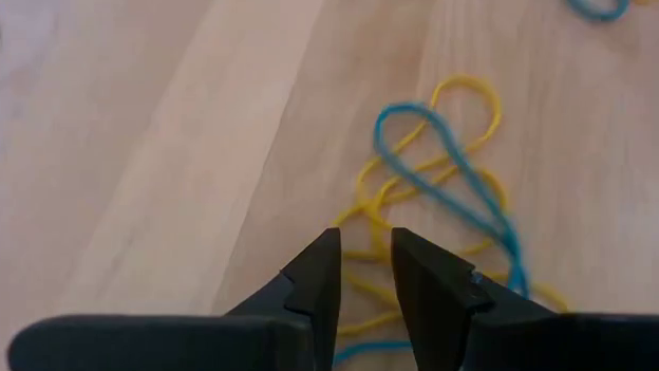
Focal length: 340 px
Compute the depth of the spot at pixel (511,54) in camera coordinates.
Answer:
It's about 14.6 cm away.
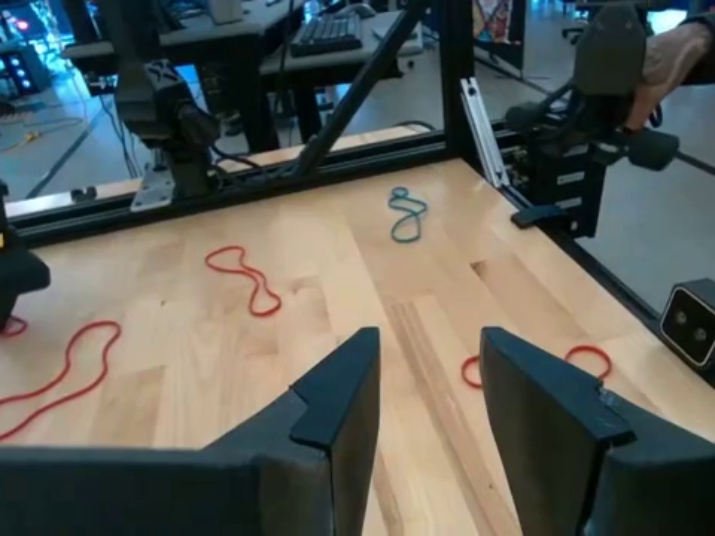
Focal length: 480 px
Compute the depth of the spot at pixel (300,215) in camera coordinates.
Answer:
It's about 59.6 cm away.
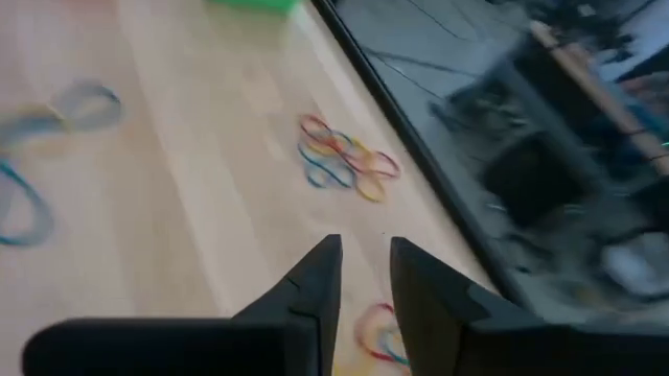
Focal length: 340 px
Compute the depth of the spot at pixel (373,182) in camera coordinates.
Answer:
It's about 38.5 cm away.
